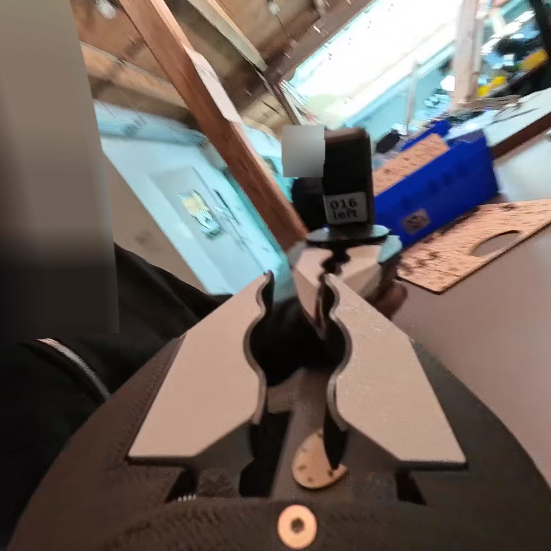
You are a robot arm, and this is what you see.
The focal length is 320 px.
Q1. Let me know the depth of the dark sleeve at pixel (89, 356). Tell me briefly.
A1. Maybe 277 mm.

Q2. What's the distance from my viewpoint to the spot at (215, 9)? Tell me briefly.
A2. 4051 mm, roughly.

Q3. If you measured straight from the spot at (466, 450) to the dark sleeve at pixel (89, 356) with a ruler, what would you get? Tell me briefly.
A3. About 293 mm, straight-line.

